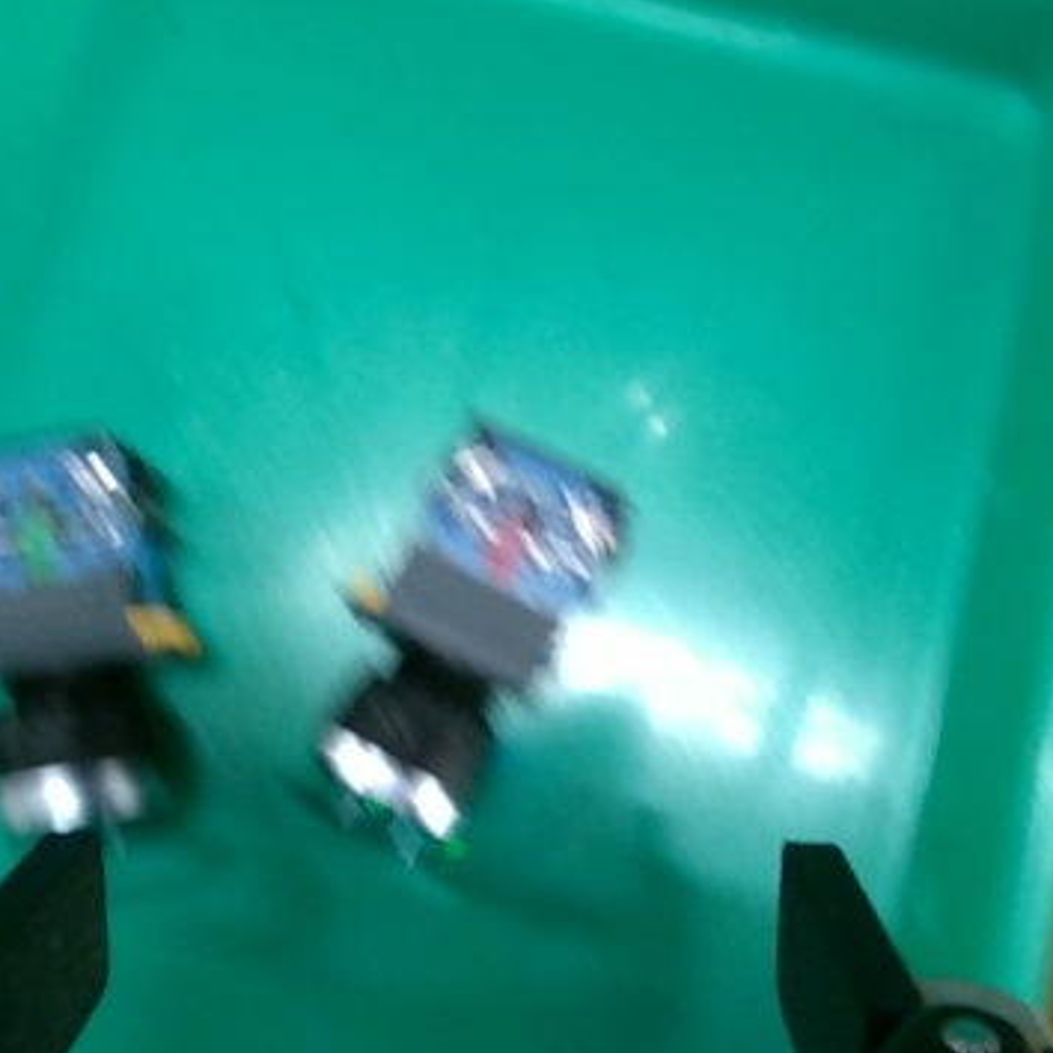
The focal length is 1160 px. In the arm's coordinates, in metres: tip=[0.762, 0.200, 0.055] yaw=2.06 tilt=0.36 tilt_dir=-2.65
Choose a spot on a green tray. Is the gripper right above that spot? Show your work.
Green tray: at (346, 111)
Spot straight below the gripper: (470, 836)
Offset right in the picture ≈ -0.027 m
Offset up in the picture ≈ 0.152 m
Picture right, in the arm's axes = (cos(yaw), sin(yaw)) = (cos(2.06), sin(2.06)) = (-0.470, 0.883)
Picture up, in the arm's axes = (-sin(yaw), cos(yaw)) = (-0.883, -0.470)
Move = offset right × picture right + offset up × picture up = -0.027 × (-0.470, 0.883) + 0.152 × (-0.883, -0.470) = (-0.122, -0.095) m
New position = tip + move = (0.762, 0.200) + (-0.122, -0.095) = (0.640, 0.105) m
Distance to move = √((-0.122)² + (-0.095)²) = 0.155 m
Lined up (within 0.02 m)? 0.155 ≥ 0.02, so no
